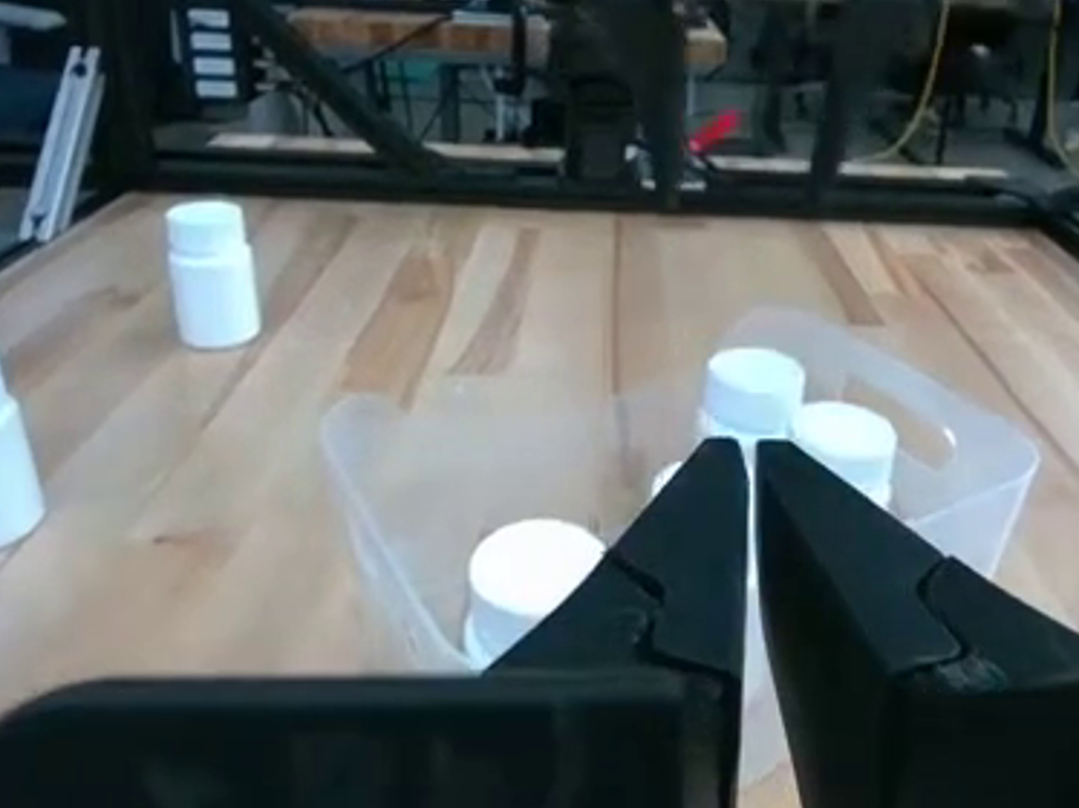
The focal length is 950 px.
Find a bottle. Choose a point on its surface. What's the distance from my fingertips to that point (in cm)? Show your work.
Where the fingertips would meet: pixel (771, 493), depth ≈ 10.9 cm
Bottle: pixel (206, 229), depth ≈ 47.8 cm
Ahead = object depth − fingertip depth = 47.8 − 10.9 = 36.9 cm
Right of the fingertips ≈ -25.2 cm
Down from the fingertips ≈ -7.1 cm
Distance = √(ahead² + right² + down²) = √(36.9² + (-25.2)² + (-7.1)²) = 45.2 cm
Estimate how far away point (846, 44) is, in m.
0.307
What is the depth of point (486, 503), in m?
0.390
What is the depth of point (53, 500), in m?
0.373
